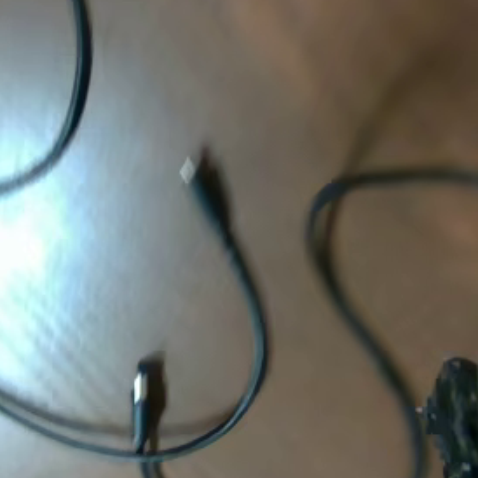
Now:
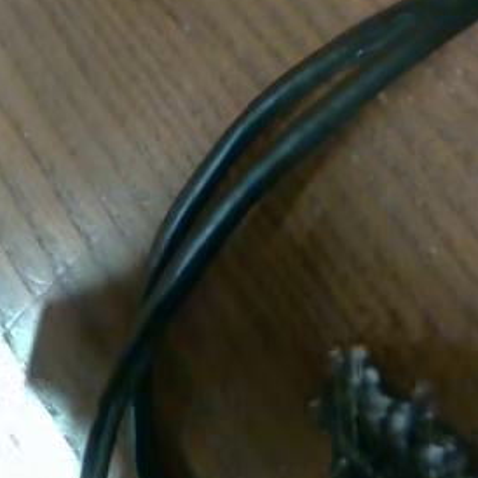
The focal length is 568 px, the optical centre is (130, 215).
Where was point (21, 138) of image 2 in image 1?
out of view
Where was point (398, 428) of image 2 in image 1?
on the gripper
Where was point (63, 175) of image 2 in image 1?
out of view
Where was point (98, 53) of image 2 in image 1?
out of view
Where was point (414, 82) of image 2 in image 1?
out of view
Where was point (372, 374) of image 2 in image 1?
on the gripper
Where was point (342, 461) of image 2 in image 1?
on the gripper
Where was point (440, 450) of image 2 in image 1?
on the gripper
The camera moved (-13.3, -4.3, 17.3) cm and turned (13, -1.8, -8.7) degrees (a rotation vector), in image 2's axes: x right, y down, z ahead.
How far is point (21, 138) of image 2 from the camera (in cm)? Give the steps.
Same point in image 1: out of view, so can't triangulate
Estimated depth ≈ 11.4 cm
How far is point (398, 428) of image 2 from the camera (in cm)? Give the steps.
Same point in image 1: it moves with the camera, so can't triangulate
Estimated depth ≈ 7.4 cm
